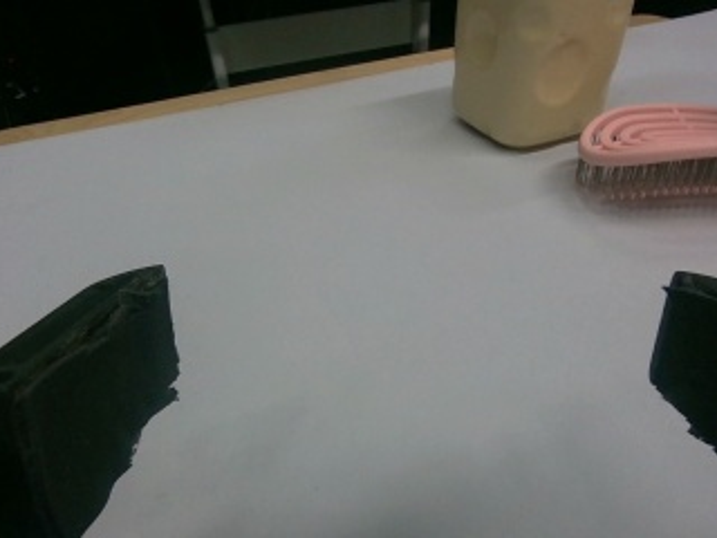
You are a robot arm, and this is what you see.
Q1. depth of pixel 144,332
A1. 0.078 metres

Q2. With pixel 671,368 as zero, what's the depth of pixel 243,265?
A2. 0.152 metres

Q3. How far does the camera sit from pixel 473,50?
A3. 0.304 metres

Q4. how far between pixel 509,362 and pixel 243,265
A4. 0.131 metres

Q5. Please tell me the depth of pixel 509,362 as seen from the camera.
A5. 0.185 metres

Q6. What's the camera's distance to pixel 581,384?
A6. 0.175 metres

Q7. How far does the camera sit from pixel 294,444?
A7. 0.163 metres

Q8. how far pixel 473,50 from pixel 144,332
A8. 0.290 metres

